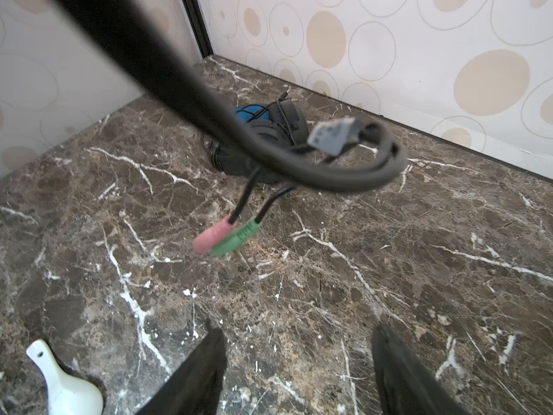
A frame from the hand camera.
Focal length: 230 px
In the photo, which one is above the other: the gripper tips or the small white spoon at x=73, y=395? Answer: The gripper tips.
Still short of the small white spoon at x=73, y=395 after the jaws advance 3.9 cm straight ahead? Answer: Yes.
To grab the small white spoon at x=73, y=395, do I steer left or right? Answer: left
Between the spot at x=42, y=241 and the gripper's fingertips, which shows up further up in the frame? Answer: The spot at x=42, y=241.
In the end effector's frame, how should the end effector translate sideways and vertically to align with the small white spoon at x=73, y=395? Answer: Left 25.0 cm, then down 20.6 cm.
